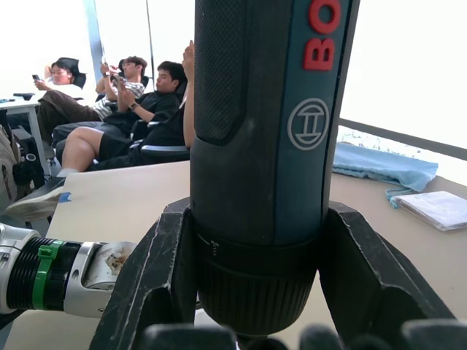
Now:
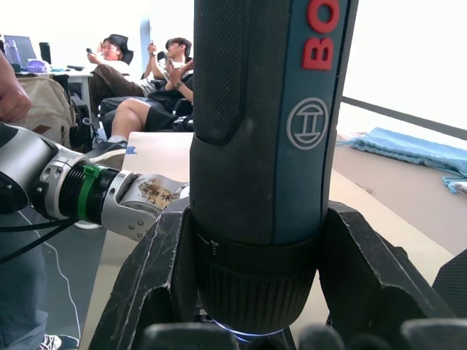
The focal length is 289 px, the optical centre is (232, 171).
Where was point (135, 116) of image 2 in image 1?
[87, 145]
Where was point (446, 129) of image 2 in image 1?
[390, 136]
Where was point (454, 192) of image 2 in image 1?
[396, 207]
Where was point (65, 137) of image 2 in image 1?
[8, 176]
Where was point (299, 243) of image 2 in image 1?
on the gripper
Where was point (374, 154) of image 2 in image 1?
hidden
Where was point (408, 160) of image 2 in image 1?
[353, 175]
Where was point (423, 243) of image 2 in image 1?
hidden
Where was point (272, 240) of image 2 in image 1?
on the gripper
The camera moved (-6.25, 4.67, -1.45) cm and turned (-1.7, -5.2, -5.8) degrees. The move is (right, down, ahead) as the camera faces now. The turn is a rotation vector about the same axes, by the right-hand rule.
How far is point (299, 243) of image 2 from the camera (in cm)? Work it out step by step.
Same point in image 1: it moves with the camera, so can't triangulate
Depth by eye: about 7.3 cm
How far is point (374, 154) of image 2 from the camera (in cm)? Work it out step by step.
Same point in image 1: hidden, so can't triangulate
Depth by eye: about 73.0 cm
